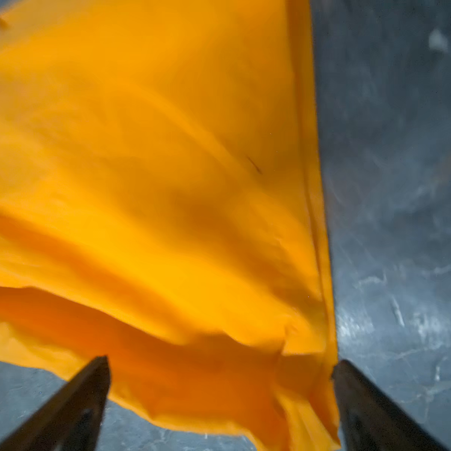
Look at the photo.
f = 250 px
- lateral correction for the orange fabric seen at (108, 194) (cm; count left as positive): 7
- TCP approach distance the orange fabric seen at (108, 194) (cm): 9
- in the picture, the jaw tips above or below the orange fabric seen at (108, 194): below
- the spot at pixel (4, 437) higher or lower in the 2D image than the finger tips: lower
